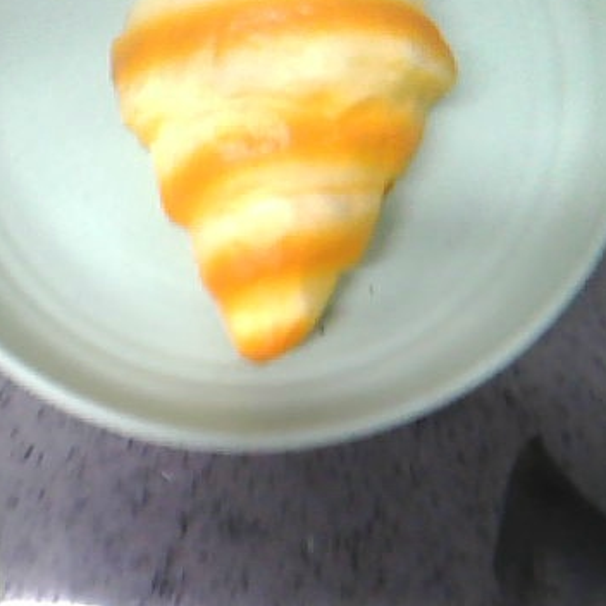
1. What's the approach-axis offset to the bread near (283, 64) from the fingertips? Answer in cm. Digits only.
9.9
